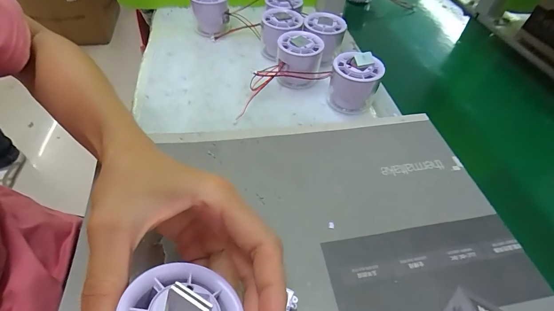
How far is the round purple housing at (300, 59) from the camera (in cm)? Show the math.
Edge pixels: (299, 30), (299, 88)
Actual span ≈ 7.7 cm
Apparent span = 88 - 30 = 58 px
Focal length ≈ 290 px
Depth = focal length · actual span / apparent span = 290 · 7.7 / 58 = 38.5 cm
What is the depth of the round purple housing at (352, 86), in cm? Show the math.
Edge pixels: (355, 51), (355, 114)
Actual span ≈ 7.5 cm
Apparent span = 114 - 51 = 63 px
Depth = focal length · actual span / apparent span = 290 · 7.5 / 63 = 34.5 cm
